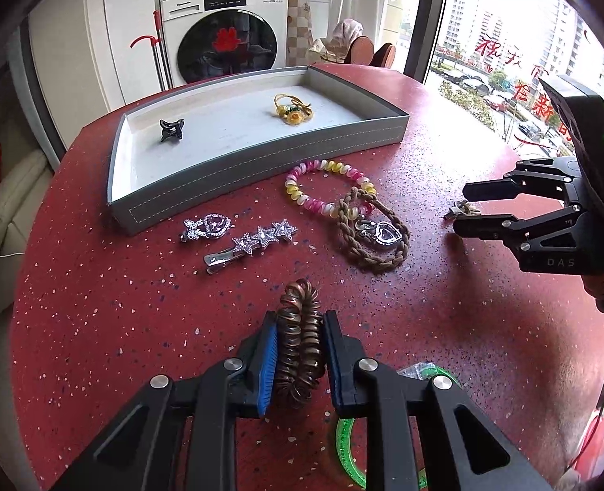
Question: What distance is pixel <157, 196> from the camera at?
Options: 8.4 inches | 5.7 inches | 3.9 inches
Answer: 5.7 inches

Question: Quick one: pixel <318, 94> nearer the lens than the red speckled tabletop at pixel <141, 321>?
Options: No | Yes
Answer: No

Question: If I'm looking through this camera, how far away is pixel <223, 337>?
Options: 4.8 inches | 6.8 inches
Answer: 4.8 inches

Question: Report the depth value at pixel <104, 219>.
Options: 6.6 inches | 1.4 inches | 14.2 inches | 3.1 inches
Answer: 6.6 inches

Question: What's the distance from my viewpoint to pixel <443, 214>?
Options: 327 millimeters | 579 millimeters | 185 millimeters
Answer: 185 millimeters

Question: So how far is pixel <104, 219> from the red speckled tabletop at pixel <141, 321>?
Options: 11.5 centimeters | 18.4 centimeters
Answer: 11.5 centimeters

